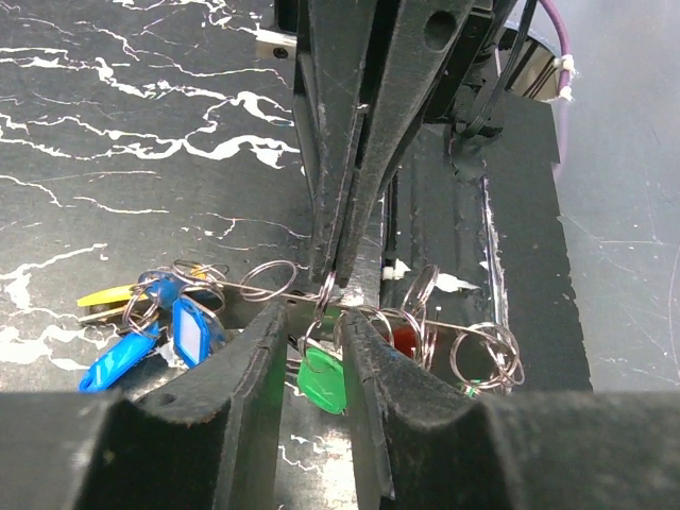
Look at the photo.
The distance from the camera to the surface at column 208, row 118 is 305 millimetres.
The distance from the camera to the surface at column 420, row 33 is 120 millimetres.
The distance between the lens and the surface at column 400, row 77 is 124 millimetres.
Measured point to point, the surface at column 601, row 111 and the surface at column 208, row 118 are 322 millimetres apart.
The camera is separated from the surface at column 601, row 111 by 393 millimetres.
